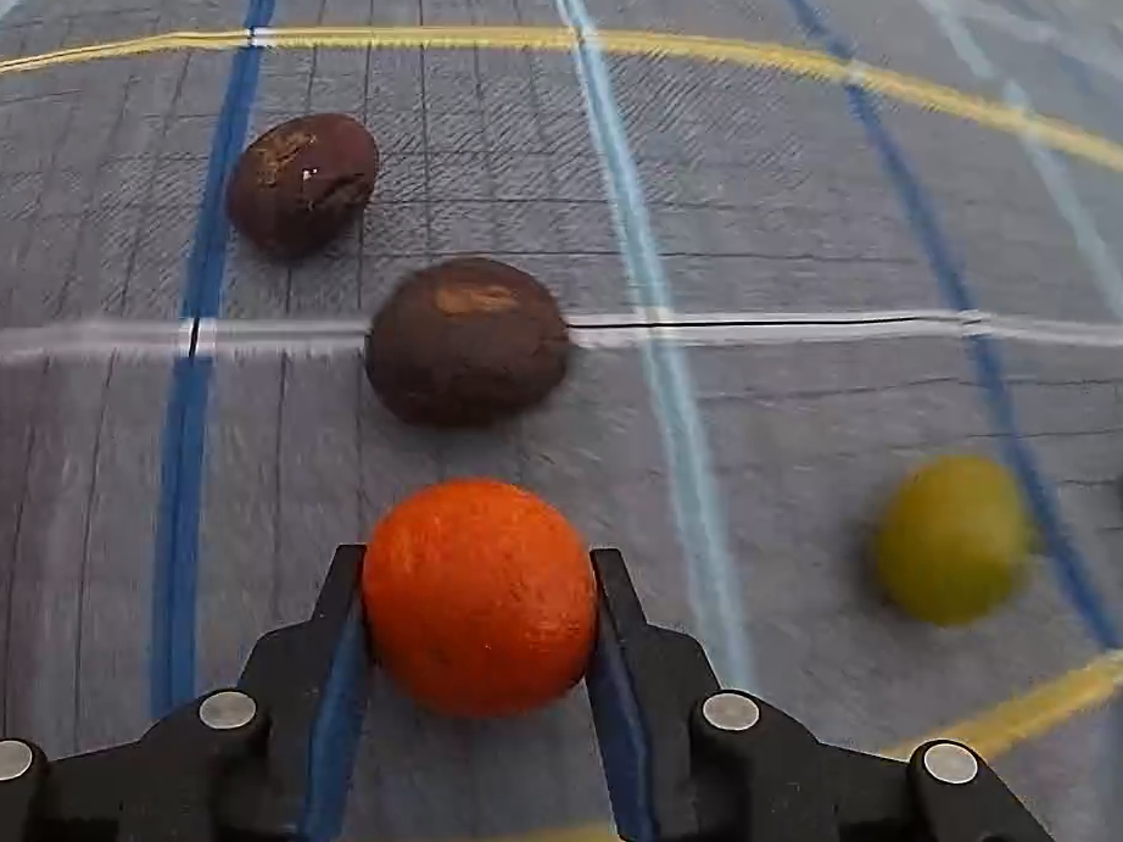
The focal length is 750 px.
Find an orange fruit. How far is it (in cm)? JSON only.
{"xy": [481, 601], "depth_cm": 9.9}
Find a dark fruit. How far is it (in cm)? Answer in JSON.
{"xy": [468, 343], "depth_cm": 13.3}
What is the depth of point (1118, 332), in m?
0.197
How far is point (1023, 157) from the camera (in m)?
0.238
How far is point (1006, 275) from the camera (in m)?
0.199
